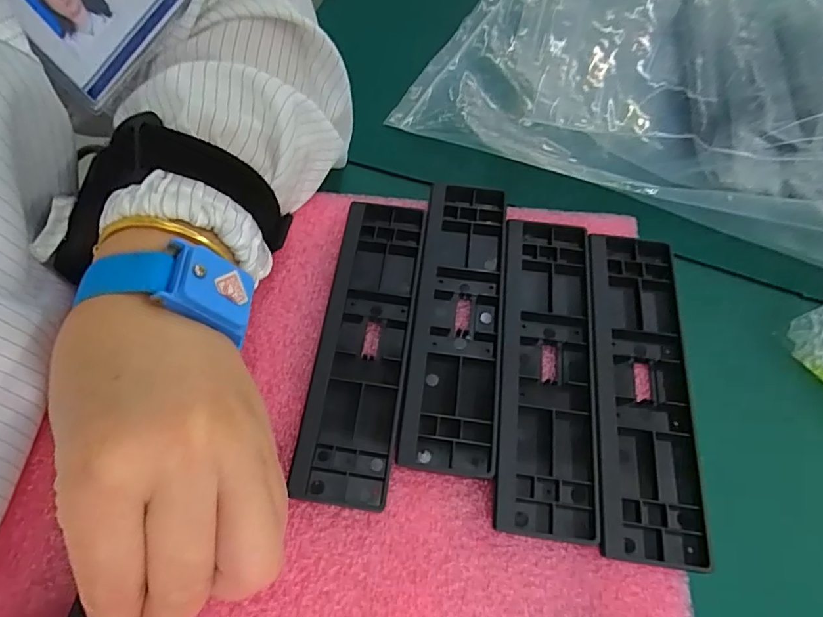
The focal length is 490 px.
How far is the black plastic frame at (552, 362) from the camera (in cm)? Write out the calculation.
Opposite edges: (544, 222), (544, 538)
Physical size ≈ 15.1 cm
Size in the image = 538 - 222 = 316 px
Depth = focal length × physical size / size in the image = 490 × 15.1 / 316 = 23.4 cm
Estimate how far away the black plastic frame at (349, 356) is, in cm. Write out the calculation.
Opposite edges: (384, 205), (335, 504)
Physical size ≈ 14.9 cm
Size in the image = √((384 - 335)² + (504 - 205)²) = 303 px
Depth = focal length × physical size / size in the image = 490 × 14.9 / 303 = 24.1 cm
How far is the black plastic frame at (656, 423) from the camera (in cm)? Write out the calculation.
Opposite edges: (643, 239), (656, 563)
Physical size ≈ 15.1 cm
Size in the image = √((656 - 643)² + (563 - 239)²) = 324 px
Depth = focal length × physical size / size in the image = 490 × 15.1 / 324 = 22.8 cm
